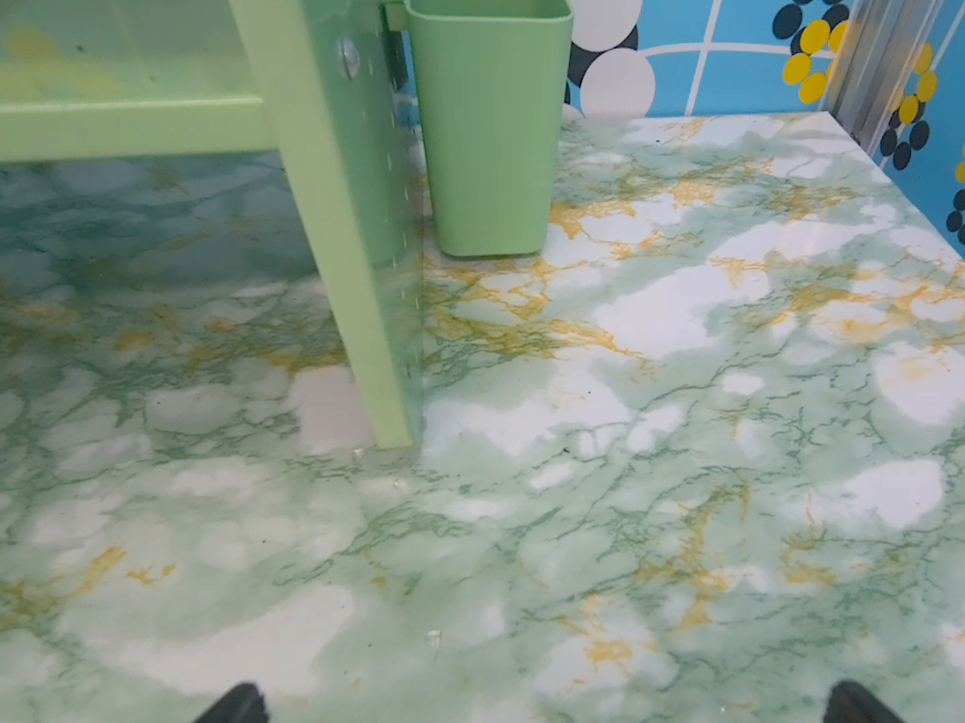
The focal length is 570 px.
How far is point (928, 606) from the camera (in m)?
0.18
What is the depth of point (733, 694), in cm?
16.4
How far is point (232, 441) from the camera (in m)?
0.21
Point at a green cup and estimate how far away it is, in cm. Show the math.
Pixel: (492, 98)
Endpoints: (418, 101), (562, 97)
Size in the image = √((562 - 418)² + (101 - 97)²) = 144 px
Actual size ≈ 5.6 cm
Depth = focal length × actual size / size in the image = 570 × 5.6 / 144 = 22.2 cm
